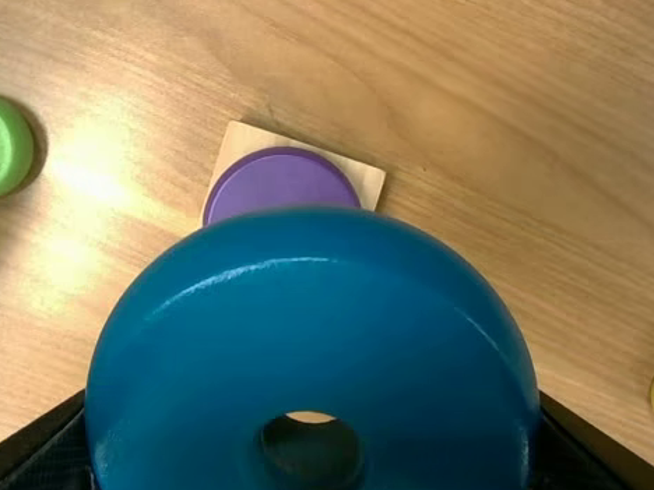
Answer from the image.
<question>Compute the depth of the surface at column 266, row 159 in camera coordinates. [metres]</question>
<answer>The estimated depth of the surface at column 266, row 159 from the camera is 0.251 metres.</answer>
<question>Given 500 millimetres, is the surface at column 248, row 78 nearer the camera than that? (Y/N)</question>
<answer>Y</answer>
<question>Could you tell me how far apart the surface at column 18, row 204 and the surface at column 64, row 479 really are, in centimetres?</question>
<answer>The vector from the surface at column 18, row 204 to the surface at column 64, row 479 has a length of 26.3 centimetres.</answer>
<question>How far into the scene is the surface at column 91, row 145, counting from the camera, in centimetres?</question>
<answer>The camera is separated from the surface at column 91, row 145 by 28.2 centimetres.</answer>
